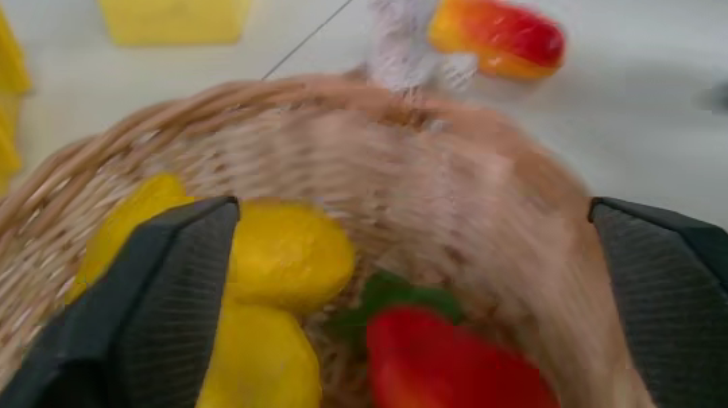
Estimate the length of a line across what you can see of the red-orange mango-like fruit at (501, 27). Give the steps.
Actual span ~ 5.0 cm
Endpoints: (485, 72), (511, 3)
Apparent span = sqrt((511 - 485)**2 + (72 - 3)**2) = 74 px
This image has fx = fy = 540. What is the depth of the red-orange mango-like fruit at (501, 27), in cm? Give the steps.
Distance from the camera = focal length * actual span / apparent span = 540 * 5.0 / 74 = 36.5 cm
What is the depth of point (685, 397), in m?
0.073
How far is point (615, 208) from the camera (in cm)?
9.6
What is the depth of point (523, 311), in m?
0.199
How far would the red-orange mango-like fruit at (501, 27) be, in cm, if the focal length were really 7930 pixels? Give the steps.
Distance from the camera = focal length * actual span / apparent span = 7930 * 5.0 / 74 = 535.8 cm
